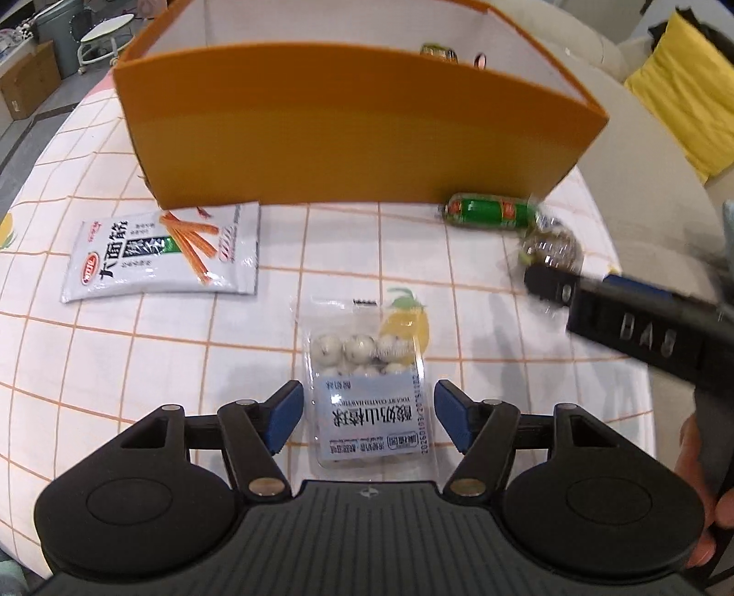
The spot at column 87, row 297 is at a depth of 6.1 in.
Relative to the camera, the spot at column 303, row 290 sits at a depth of 7.5 in.
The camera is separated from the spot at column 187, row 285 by 6.6 in.
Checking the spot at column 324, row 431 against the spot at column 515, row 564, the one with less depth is the spot at column 515, row 564.
